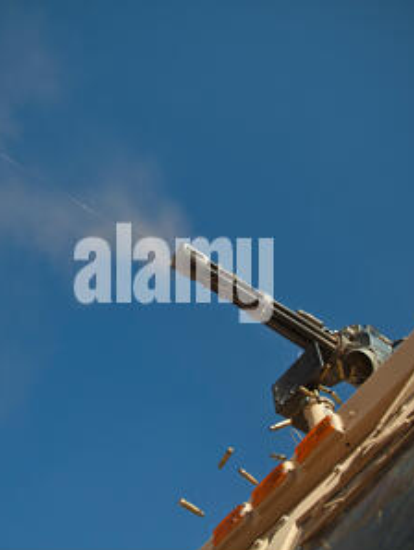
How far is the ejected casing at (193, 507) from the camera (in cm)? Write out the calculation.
Edge pixels: (178, 500), (204, 516)
Actual size ≈ 45.6 cm
Apparent size = √((204 − 178)² + (516 − 500)²) = 31 px
Focal length ≈ 550 px
Distance from the camera = focal length × actual size / apparent size = 550 × 45.6 / 31 = 809.0 cm
